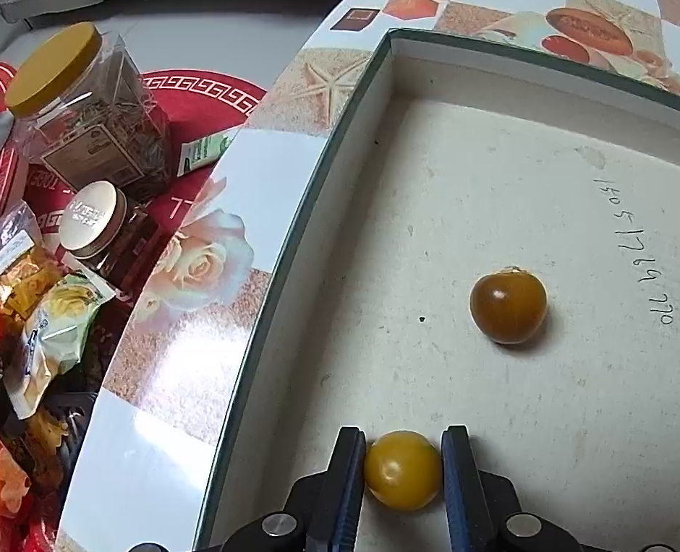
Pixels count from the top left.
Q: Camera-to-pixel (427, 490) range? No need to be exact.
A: I'd estimate 0.10 metres.
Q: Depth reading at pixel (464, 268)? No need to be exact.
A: Around 0.15 metres.
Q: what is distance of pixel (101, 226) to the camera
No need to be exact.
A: It's 0.35 metres away.
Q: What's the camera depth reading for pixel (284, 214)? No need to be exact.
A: It's 0.17 metres away.
